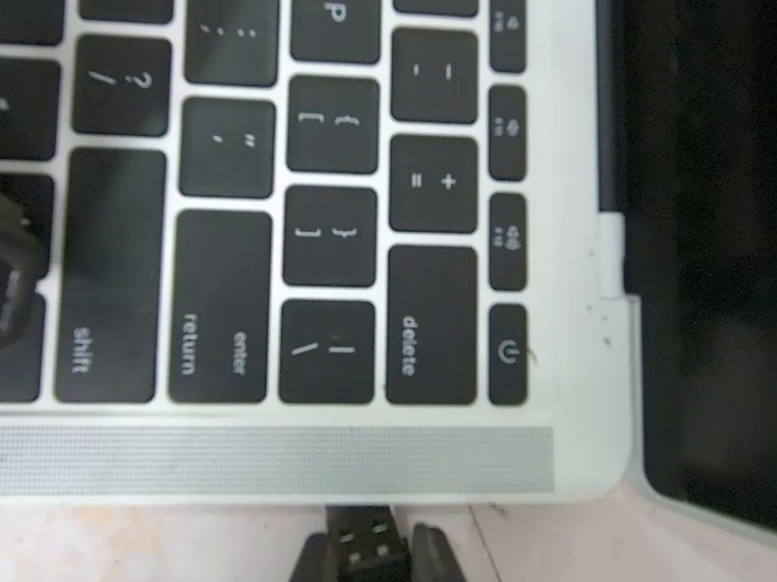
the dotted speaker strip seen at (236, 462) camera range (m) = 0.089
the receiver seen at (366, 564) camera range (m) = 0.093
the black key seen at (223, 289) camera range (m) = 0.090
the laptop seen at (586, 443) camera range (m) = 0.095
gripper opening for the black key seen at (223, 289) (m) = 0.016
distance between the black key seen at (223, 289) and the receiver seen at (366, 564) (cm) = 5.1
